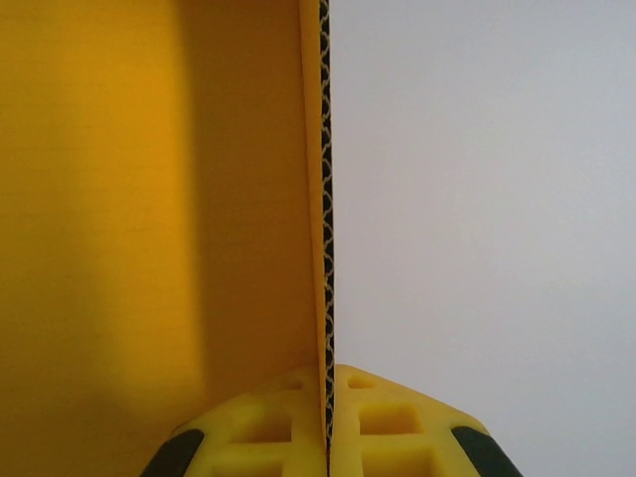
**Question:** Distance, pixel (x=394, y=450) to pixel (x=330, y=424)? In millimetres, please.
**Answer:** 12

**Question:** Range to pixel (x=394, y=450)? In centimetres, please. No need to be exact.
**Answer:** 6

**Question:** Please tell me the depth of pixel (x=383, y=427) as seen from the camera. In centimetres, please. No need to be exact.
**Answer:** 7

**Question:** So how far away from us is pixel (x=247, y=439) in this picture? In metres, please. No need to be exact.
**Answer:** 0.07

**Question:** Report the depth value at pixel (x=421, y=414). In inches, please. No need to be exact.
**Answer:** 3

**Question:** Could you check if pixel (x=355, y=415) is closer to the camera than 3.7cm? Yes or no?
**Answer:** no

